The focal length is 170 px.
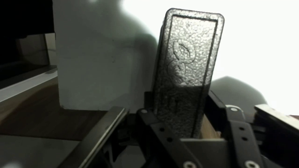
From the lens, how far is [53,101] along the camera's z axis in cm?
64.5

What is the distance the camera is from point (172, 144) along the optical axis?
8.1cm

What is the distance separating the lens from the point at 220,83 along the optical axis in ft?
0.601

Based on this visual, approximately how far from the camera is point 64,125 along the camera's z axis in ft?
1.596

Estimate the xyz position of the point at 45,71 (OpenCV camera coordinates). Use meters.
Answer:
(-0.707, -0.086, 1.171)

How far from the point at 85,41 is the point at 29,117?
47.5 cm

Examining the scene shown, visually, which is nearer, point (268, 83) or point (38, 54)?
point (268, 83)

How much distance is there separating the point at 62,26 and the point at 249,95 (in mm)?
221

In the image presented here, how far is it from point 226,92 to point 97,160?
0.496 feet

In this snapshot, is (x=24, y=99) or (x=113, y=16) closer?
(x=113, y=16)

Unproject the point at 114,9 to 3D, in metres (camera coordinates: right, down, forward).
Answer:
(-0.038, -0.083, 0.188)

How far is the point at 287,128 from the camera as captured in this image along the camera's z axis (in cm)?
10.2

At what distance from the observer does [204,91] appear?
0.154m

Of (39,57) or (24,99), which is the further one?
(39,57)

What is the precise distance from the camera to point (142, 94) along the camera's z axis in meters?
0.192

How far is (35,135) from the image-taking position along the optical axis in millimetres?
439

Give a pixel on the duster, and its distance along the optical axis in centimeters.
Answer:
(191,51), 14.9 centimeters

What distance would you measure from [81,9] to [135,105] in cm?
12.6
